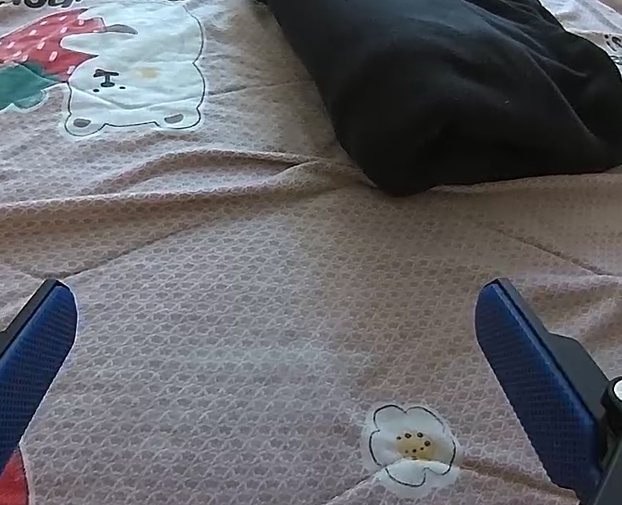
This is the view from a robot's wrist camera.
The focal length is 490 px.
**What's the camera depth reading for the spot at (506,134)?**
8.0 in

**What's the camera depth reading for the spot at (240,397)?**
6.1 in

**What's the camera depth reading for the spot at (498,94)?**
7.9 in

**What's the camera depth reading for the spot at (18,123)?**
8.4 in

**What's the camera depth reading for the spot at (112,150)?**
8.4 in

